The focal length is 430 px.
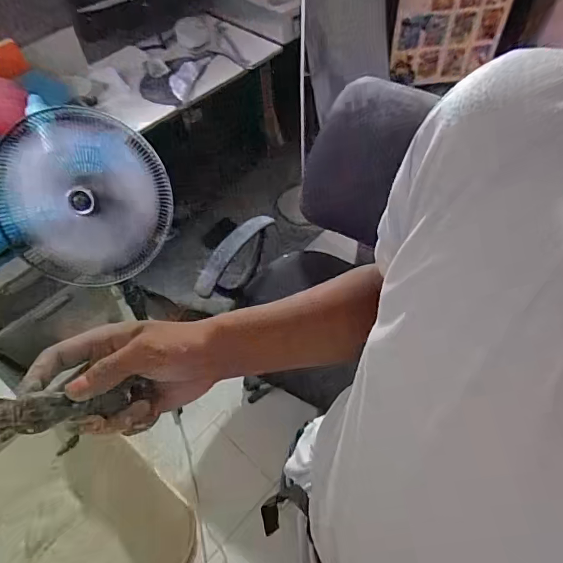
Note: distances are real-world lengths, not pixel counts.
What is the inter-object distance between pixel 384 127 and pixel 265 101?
0.898 meters

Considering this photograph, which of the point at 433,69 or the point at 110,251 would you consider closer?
the point at 110,251

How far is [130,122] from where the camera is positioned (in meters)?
1.574

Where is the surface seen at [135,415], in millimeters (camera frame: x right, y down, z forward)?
(-112, 102, 329)

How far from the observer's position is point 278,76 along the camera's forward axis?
1.717m

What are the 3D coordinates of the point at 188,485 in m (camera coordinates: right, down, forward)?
(-0.287, 0.626, 1.318)

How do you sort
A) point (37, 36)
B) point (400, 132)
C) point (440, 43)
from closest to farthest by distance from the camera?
1. point (400, 132)
2. point (37, 36)
3. point (440, 43)

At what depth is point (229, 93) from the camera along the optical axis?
1.658 meters

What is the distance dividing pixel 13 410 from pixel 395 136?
38.36 inches

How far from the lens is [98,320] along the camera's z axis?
5.041 ft

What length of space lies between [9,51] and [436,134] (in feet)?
5.510

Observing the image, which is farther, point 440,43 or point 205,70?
point 440,43

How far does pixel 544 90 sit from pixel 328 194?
966 mm

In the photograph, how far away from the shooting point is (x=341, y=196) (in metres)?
1.180

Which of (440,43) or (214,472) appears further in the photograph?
(440,43)

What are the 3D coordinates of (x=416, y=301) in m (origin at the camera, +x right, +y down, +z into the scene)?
(0.079, 0.012, 0.251)

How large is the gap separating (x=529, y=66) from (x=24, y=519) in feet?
1.791

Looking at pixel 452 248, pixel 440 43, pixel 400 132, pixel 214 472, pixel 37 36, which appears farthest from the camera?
pixel 440 43

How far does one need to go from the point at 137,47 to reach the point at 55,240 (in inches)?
36.54

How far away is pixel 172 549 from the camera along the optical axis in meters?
0.342

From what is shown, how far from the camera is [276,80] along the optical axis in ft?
5.684

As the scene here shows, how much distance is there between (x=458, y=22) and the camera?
74.84 inches

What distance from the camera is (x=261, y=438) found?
141.2cm
